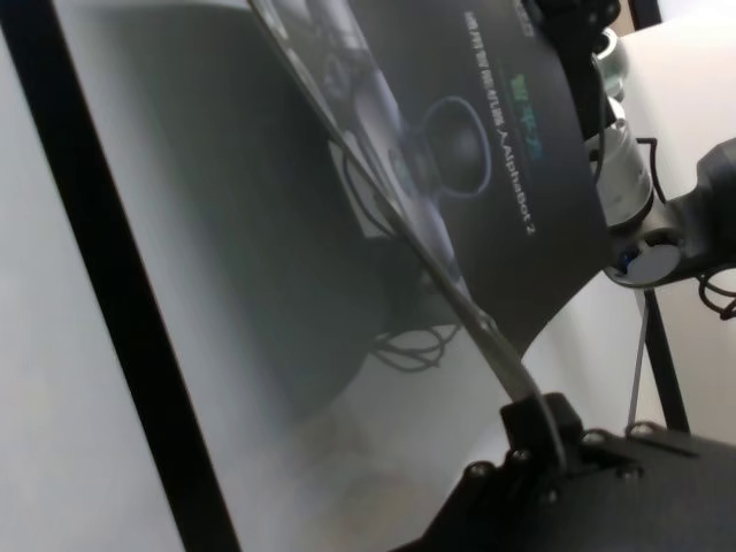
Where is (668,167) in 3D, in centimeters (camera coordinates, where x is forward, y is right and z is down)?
(149.5, 62.7, -26.2)

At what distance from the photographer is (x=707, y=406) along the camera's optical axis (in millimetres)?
1412

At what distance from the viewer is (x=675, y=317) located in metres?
1.412

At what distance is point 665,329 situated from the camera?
1.422 meters

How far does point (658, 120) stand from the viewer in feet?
4.881

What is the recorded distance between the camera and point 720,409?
4.594 ft

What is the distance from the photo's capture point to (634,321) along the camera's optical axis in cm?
120.6

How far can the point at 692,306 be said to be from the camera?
4.573 ft

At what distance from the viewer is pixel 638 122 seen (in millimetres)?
1505

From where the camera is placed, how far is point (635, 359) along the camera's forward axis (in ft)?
3.547

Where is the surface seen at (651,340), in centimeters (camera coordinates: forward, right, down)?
(143.8, 56.8, 10.6)
